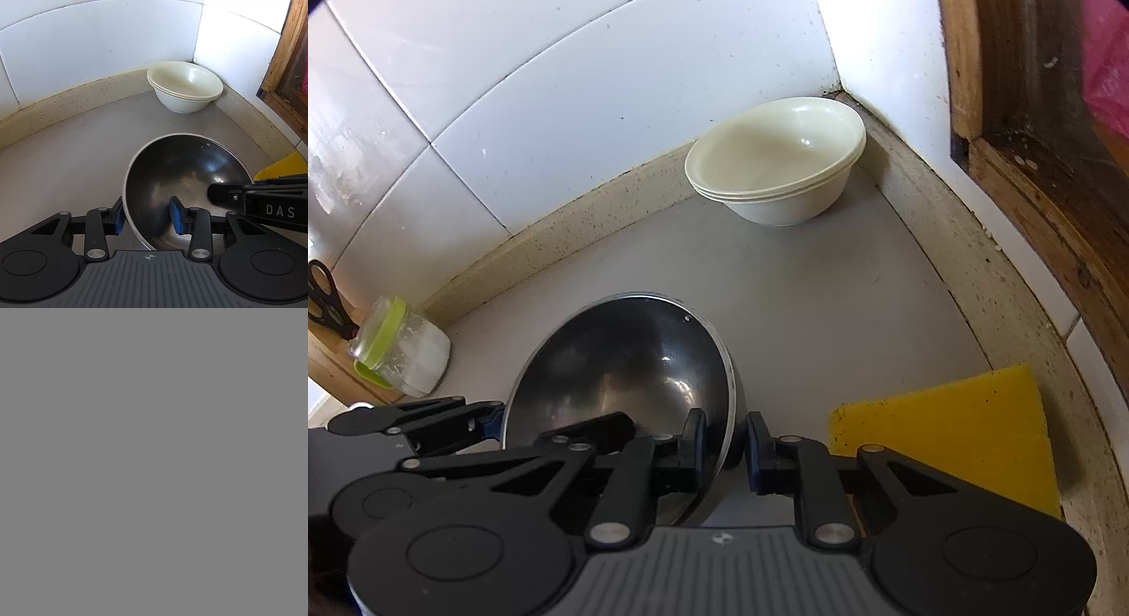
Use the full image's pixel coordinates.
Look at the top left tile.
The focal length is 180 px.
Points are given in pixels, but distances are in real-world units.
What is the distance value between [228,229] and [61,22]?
263 millimetres

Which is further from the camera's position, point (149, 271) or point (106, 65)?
point (106, 65)

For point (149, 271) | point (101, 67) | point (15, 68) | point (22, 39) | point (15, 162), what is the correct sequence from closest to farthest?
point (149, 271) < point (22, 39) < point (15, 68) < point (15, 162) < point (101, 67)

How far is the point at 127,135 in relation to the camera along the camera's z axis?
234 mm

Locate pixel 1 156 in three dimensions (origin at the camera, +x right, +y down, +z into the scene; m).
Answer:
(-0.232, 0.001, 0.195)

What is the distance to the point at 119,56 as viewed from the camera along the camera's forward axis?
0.237 m

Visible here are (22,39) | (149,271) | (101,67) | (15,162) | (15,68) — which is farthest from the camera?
(101,67)

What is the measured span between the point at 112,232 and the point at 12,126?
22.5 centimetres

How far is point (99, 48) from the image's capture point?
0.210 metres

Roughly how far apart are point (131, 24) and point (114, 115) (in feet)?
0.467

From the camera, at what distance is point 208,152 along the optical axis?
0.158 metres

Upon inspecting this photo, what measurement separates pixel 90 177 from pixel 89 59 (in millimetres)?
165

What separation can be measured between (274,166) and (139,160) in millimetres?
157

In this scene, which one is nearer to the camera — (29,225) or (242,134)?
(29,225)

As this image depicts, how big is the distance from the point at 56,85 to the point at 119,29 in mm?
120

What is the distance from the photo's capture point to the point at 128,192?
0.127 meters

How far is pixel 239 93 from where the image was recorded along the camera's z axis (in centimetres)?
25.8

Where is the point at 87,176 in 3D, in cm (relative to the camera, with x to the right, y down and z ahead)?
(-7.6, 2.5, 19.2)

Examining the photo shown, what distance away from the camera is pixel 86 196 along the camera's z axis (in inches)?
6.93

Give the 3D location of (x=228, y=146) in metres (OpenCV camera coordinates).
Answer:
(0.106, -0.011, 0.236)

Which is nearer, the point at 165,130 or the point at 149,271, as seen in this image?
the point at 149,271

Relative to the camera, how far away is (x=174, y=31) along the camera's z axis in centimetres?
24.6

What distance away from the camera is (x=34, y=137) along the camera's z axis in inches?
8.73
